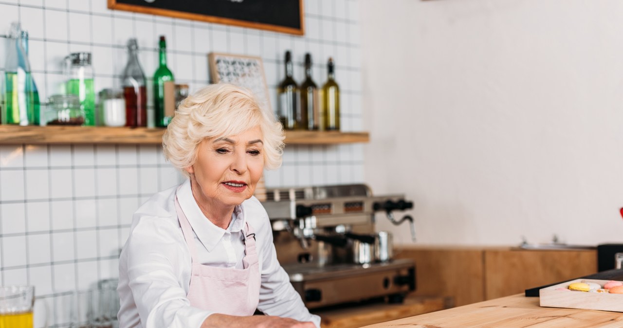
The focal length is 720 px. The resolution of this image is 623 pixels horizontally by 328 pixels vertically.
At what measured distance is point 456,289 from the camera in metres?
3.21

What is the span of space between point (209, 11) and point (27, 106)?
0.94m

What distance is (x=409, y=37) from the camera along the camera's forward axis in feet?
11.5

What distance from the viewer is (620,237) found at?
2.79 meters

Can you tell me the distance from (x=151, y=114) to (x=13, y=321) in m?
1.11

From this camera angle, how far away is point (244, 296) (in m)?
1.88

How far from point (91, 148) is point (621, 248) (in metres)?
1.99

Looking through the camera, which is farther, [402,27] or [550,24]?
[402,27]

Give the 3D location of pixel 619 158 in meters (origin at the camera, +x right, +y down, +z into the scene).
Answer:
(1.19, -0.02, 2.78)

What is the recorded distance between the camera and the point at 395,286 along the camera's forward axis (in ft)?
10.1

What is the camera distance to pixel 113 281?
2.69 m

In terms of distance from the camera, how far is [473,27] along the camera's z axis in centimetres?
323

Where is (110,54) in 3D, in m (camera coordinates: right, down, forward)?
(-0.79, -0.43, 2.82)

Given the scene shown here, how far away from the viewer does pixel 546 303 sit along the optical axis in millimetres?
1725

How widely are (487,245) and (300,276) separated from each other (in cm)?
92

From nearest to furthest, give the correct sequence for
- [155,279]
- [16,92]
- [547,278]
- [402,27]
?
[155,279] → [16,92] → [547,278] → [402,27]

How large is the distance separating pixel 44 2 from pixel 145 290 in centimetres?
160

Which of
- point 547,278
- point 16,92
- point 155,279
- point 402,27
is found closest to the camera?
point 155,279

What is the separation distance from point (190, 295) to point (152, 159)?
1.31 m

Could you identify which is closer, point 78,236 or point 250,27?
point 78,236

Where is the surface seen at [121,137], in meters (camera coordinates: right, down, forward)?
(-0.70, -0.10, 2.64)

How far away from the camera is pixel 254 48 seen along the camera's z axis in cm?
330

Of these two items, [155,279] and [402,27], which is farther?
[402,27]
